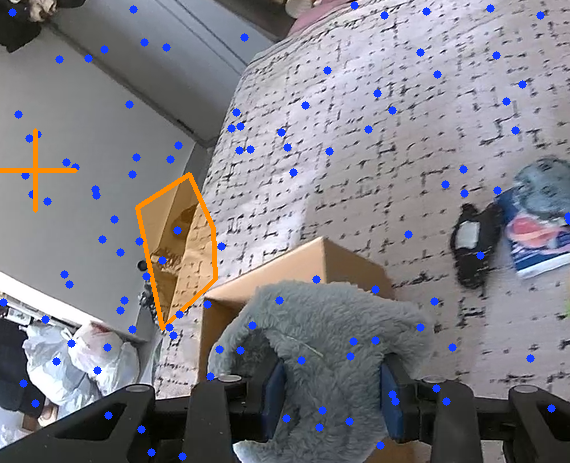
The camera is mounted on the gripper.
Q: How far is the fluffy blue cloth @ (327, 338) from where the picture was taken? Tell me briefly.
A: Approximately 0.127 m.
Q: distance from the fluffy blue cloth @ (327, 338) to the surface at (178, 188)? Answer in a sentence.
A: I get 1.754 m.
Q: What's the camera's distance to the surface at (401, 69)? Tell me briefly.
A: 0.509 m from the camera.
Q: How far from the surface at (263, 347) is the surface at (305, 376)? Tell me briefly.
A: Best guess: 0.019 m.
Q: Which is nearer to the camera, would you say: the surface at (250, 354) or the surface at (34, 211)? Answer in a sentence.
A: The surface at (250, 354) is nearer the lens.
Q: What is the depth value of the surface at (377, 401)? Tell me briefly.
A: Roughly 0.118 m.
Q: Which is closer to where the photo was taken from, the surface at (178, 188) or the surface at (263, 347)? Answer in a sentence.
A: That would be the surface at (263, 347).
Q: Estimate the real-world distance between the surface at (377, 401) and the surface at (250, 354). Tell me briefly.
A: Looks like 0.045 m.
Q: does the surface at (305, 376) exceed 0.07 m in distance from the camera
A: Yes
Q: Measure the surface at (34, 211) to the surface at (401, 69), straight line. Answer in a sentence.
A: I'd say 1.298 m.
